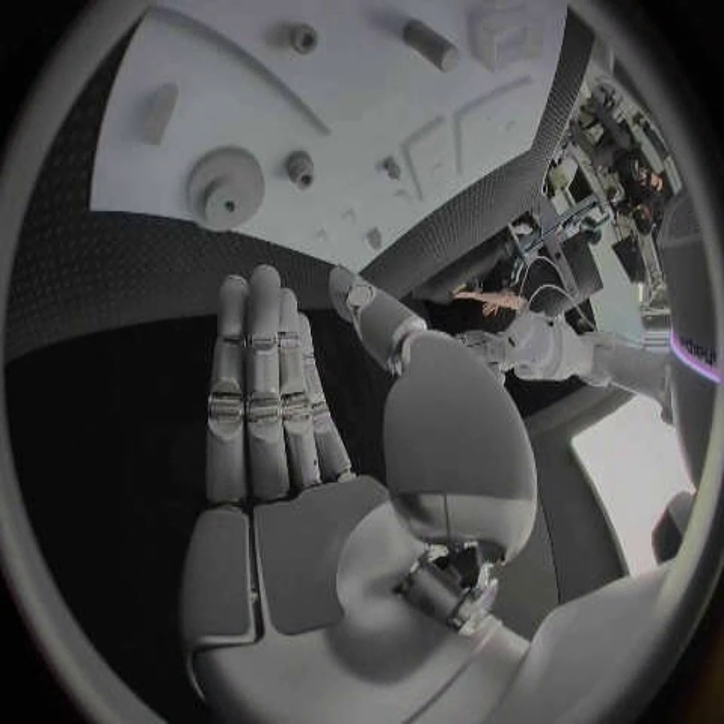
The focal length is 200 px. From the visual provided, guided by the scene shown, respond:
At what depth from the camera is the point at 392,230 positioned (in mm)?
305

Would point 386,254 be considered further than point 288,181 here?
Yes

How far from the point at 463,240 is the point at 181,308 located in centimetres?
65.0

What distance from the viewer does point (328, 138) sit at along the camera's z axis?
12.6 centimetres

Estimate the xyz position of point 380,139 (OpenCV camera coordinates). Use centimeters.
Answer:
(2.3, -16.5, 14.4)

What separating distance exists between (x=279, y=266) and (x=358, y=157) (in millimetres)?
156

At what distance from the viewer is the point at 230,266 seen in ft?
0.67

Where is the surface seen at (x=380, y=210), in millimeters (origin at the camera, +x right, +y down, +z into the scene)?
(34, -165, 246)

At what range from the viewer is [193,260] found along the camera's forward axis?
0.527 feet

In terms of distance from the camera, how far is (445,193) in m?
0.26

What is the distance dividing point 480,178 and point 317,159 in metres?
0.29

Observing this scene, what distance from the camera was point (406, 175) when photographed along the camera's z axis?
0.20m

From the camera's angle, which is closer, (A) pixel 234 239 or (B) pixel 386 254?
(A) pixel 234 239

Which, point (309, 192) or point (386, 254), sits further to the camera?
point (386, 254)

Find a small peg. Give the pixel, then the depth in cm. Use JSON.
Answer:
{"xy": [299, 168], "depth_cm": 13.1}

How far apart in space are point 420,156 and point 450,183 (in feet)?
0.33

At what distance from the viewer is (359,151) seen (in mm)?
150

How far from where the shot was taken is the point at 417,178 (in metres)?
0.20
